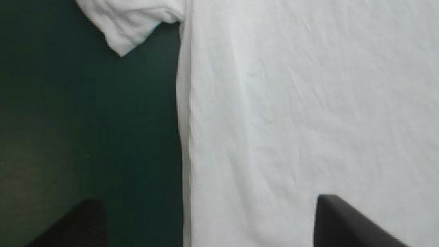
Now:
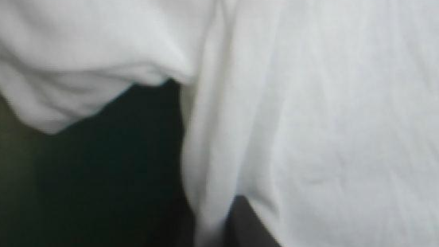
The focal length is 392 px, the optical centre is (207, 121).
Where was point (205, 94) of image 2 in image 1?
[184, 34]
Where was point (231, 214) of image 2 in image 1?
on the gripper
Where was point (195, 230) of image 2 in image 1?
on the gripper
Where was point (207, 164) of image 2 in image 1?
[187, 65]
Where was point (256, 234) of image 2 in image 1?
on the gripper
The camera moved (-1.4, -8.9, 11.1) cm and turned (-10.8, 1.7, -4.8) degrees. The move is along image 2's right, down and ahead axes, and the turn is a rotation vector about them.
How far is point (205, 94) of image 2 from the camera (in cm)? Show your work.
Match in image 1: (184, 34)
Lens distortion: small
Without the rotation = (184, 34) rotated by (10.8, -1.7, 4.8) degrees = (182, -50)
Shift in y = -50 − 94 = -144 px
Pixels from centre = -50 − 121 = -171 px
Depth = (focal length × move down − pixels from centre × move ahead) / shift = (392 × (-8.9) − (-171) × 11.1) / (-144) = (-3488.8 − (-1898.1)) / (-144) = -1590.7 / (-144) = 11.0 cm
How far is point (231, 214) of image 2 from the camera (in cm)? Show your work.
Match in image 1: it moves with the camera, so can't triangulate
Depth by eye ≈ 10.3 cm
